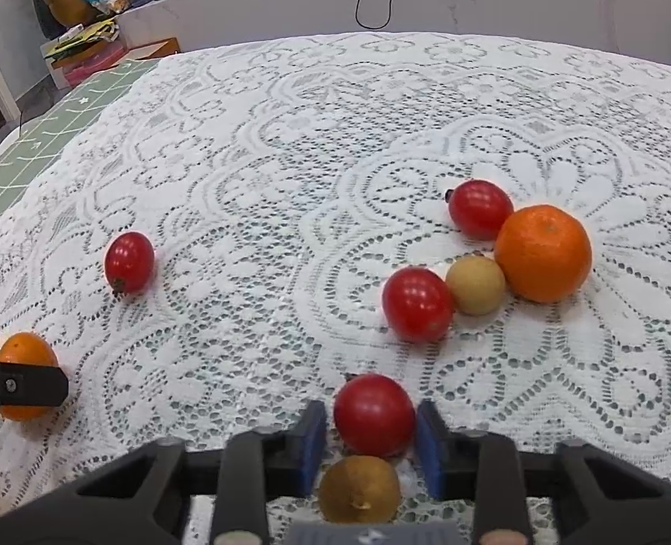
Work out how far the surface at (455,455) is from the camera's viewpoint. Give it in metres.

It's roughly 0.099 m from the lens.

Work out how far the tomato at pixel (374,414) is from the camera's viewpoint. Give it in metres.

It's roughly 0.136 m from the lens.

Work out how far the surface at (460,247) is from the camera's viewpoint. Give it in metres.

It's roughly 0.224 m from the lens.

Work out how far the surface at (173,160) is from the camera's viewpoint. Give it in metres.

It's roughly 0.337 m from the lens.

Work out how far the surface at (368,170) is from the camera's viewpoint. Give it in metres.

It's roughly 0.280 m from the lens.

